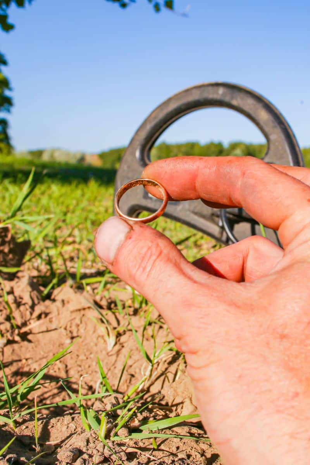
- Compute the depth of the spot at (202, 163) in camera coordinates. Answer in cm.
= 57.9
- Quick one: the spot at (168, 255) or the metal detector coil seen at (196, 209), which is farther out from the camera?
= metal detector coil seen at (196, 209)
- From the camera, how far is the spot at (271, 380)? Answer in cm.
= 41.9
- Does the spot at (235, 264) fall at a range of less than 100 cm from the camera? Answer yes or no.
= Yes
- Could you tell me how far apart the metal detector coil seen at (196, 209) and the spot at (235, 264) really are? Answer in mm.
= 312
